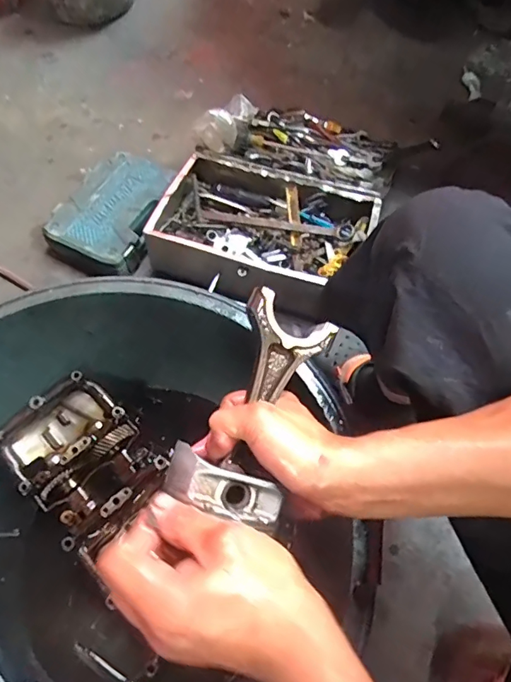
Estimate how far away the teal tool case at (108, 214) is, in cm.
100.5
